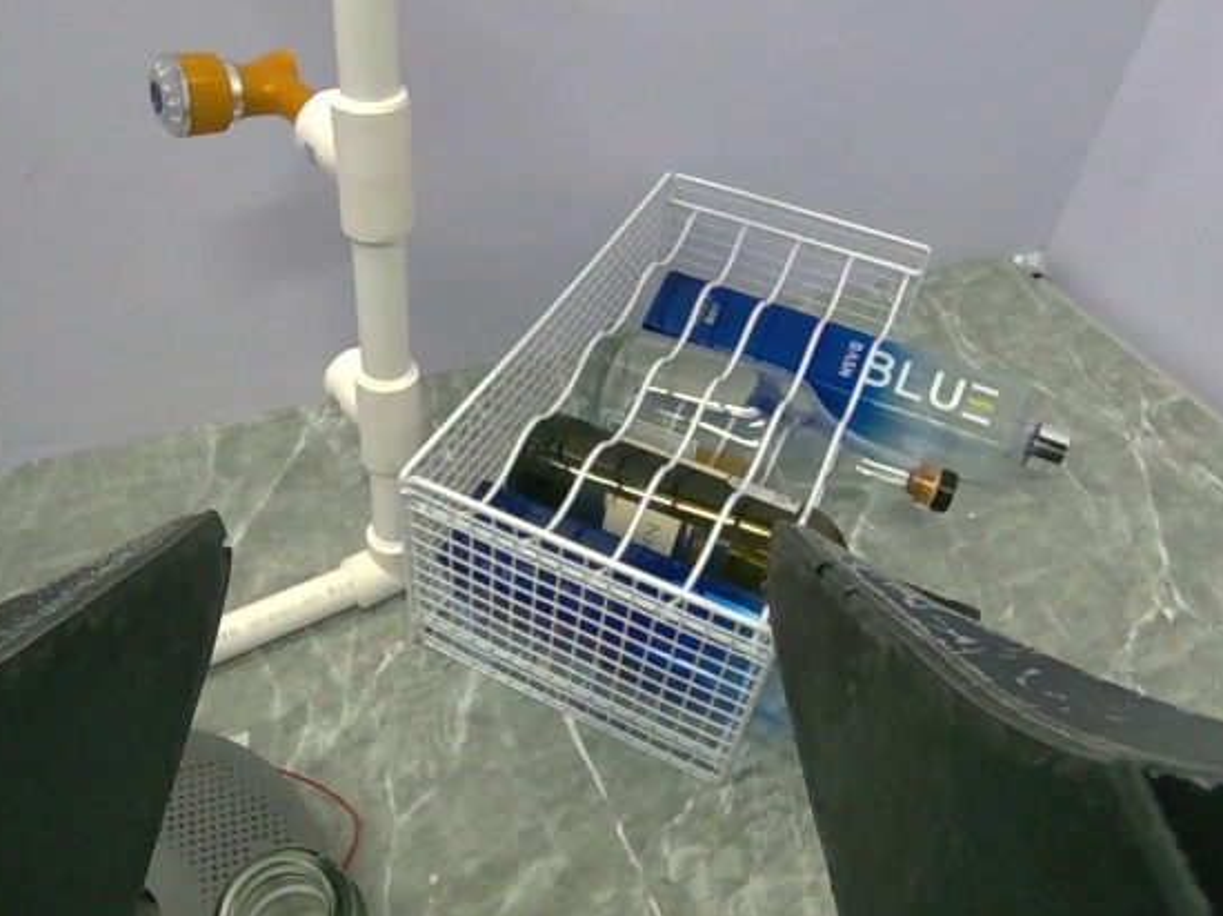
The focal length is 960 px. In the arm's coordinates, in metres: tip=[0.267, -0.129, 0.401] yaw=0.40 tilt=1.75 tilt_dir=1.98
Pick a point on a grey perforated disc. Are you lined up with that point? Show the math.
Grey perforated disc: at (239, 817)
Going straight down, the gripper lands: below the image
Gap right in the image ≈ -0.114 m
Gap up in the image ≈ 0.113 m
Image right, in the arm's axes = (cos(yaw), sin(yaw)) = (cos(0.40), sin(0.40)) = (0.921, 0.389)
Image up, in the arm's axes = (-sin(yaw), cos(yaw)) = (-0.389, 0.921)
Move = gap right × image right + gap up × image up = -0.114 × (0.921, 0.389) + 0.113 × (-0.389, 0.921) = (-0.149, 0.060) m
New position = tip + move = (0.267, -0.129) + (-0.149, 0.060) = (0.118, -0.069) m
Length of the move = √((-0.149)² + 0.060²) = 0.161 m
Lined up (within 0.02 m)? 0.161 ≥ 0.02, so no
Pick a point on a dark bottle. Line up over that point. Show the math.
Dark bottle: at (677, 516)
Going straight down, the gripper lands: below the image
Gap right in the image ≈ 0.105 m
Gap up in the image ≈ 0.299 m
Image right, in the arm's axes = (cos(yaw), sin(yaw)) = (cos(0.40), sin(0.40)) = (0.921, 0.389)
Image up, in the arm's axes = (-sin(yaw), cos(yaw)) = (-0.389, 0.921)
Move = gap right × image right + gap up × image up = 0.105 × (0.921, 0.389) + 0.299 × (-0.389, 0.921) = (-0.020, 0.316) m
New position = tip + move = (0.267, -0.129) + (-0.020, 0.316) = (0.247, 0.187) m
Length of the move = √((-0.020)² + 0.316²) = 0.317 m
Lined up before the move (within 0.02 m)? 0.317 ≥ 0.02, so no
